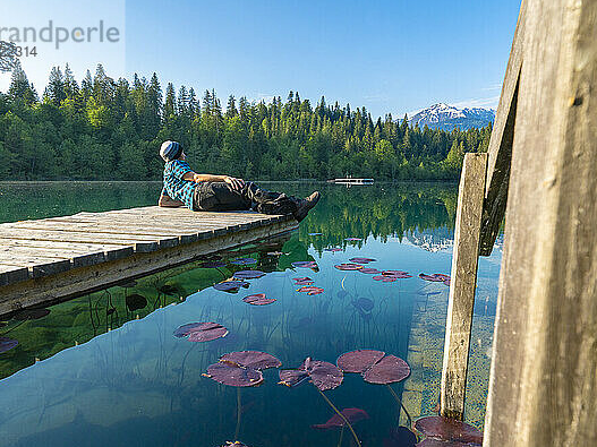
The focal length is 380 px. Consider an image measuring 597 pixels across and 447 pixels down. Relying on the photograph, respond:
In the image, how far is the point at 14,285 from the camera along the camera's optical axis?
2460 mm

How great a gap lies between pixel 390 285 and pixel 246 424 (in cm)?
256

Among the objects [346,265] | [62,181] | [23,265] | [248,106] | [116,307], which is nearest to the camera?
[23,265]

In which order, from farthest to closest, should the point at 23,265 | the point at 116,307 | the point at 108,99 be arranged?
the point at 108,99, the point at 116,307, the point at 23,265

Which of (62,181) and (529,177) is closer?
(529,177)

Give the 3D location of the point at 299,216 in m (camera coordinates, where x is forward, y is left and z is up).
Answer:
(7.05, -0.02, 0.13)

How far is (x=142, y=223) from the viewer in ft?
15.7

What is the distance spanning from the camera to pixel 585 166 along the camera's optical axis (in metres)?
0.52

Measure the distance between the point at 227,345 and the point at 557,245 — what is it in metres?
2.06

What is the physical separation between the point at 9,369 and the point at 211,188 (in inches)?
165

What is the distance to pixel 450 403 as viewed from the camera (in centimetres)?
161

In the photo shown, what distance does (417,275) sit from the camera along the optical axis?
443cm

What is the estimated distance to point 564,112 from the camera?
53 centimetres

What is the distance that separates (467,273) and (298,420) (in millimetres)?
926

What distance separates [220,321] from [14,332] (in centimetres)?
126

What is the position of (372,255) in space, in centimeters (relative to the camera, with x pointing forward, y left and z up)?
(573, -111, -48)

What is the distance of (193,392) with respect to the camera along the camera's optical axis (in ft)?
5.89

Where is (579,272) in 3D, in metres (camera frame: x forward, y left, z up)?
(0.53, -0.39, -0.07)

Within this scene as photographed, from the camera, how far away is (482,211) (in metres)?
1.43

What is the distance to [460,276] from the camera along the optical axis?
4.96 ft

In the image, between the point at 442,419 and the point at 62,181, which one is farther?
the point at 62,181

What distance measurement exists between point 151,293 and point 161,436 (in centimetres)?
200

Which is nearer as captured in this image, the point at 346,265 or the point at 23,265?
the point at 23,265
